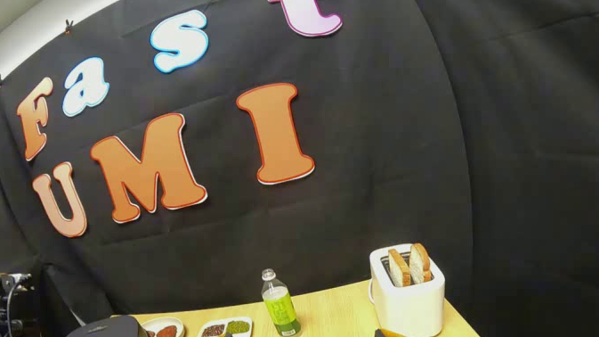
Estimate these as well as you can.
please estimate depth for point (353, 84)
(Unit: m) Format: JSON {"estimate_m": 0.788}
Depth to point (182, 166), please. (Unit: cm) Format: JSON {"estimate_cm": 80.4}
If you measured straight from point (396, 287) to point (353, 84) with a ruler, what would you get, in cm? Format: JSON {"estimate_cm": 62.2}
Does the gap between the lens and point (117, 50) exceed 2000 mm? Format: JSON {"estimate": false}
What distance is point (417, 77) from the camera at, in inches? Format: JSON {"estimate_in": 30.5}
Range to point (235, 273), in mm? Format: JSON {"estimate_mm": 838}
